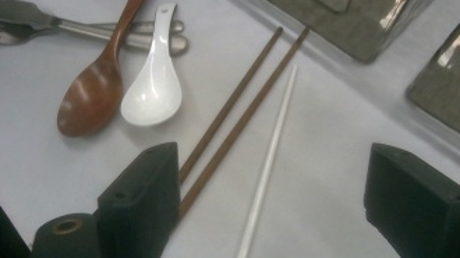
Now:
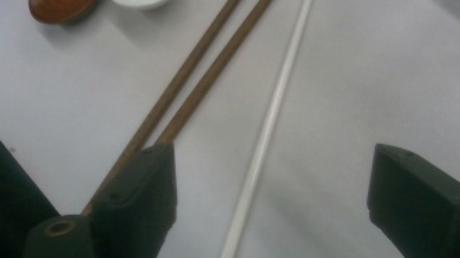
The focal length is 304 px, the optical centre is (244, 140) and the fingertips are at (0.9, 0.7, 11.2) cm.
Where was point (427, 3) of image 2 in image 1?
[377, 114]
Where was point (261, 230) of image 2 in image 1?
out of view
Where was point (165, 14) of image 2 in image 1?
[166, 129]
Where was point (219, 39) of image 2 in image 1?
[211, 145]
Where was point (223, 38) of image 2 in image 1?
[214, 146]
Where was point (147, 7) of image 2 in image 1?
[152, 125]
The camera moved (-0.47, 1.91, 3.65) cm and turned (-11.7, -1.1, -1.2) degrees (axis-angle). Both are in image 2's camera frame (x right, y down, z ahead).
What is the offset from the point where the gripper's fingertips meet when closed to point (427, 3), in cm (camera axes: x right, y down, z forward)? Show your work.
In image 1: (377, 114)
Lens distortion: small
Without the rotation = (377, 114) rotated by (11.7, 1.1, 1.2) degrees = (391, 52)
Shift in y = 52 − 3 = 49 px
Pixels from centre = 52 − 140 = -88 px
Depth = (focal length × move down − pixels from centre × move ahead) ÷ shift = (304 × 1.91 − (-88) × 3.65) ÷ 49 = (580.64 − (-321.2)) ÷ 49 = 901.84 ÷ 49 = 18.4 cm
Right of the camera ≈ 11.2 cm
Down from the camera ≈ -8.4 cm
From the fingertips = (right, down, depth) − fingertips = (11.2, -8.4, 18.4) − (0.9, 0.7, 11.2) = (10.3, -9.1, 7.2) cm
Is that point where the fingertips would close? no
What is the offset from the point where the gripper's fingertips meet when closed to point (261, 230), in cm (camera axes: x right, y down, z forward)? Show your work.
In image 1: out of view, so can't triangulate
Estimated depth ≈ 15.6 cm
Right of the camera = (x − centre x) × depth ÷ focal length = (261 − 244) × 15.6 ÷ 304 = 0.9 cm
Down from the camera = (y − centre y) × depth ÷ focal length = (230 − 140) × 15.6 ÷ 304 = 4.6 cm
From the fingertips = (right, down, depth) − fingertips = (0.9, 4.6, 15.6) − (0.9, 0.7, 11.2) = (0.0, 3.9, 4.4) cm
Is that point where the fingertips would close? no
